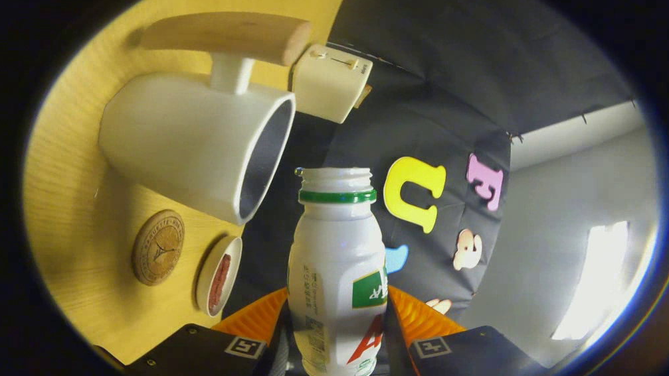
1. Depth of the small white juice bottle seen at x=338, y=266 from the viewer?
A) 155 millimeters
B) 84 millimeters
B
2. how far away is point x=350, y=230 from the camera in this shot
A) 31 millimeters
B) 153 millimeters
C) 90 millimeters
D) 52 millimeters
C
3. Which lies at the greater depth: the cream box seen at x=330, y=81 or point x=181, y=303?
A) the cream box seen at x=330, y=81
B) point x=181, y=303
A
4. What is the distance between the camera and point x=446, y=244?
A) 1624 millimeters
B) 806 millimeters
C) 400 millimeters
B
5. Determine whether point x=461, y=282 or point x=303, y=288 is closer to the camera.
A) point x=461, y=282
B) point x=303, y=288
B
6. Need depth of point x=315, y=292 from the camera.
A) 40 millimeters
B) 19 millimeters
C) 9 millimeters
D) 85 millimeters
D
7. How far from point x=446, y=244 is the small white juice bottle seen at x=338, y=266?
A) 894 millimeters
B) 414 millimeters
A
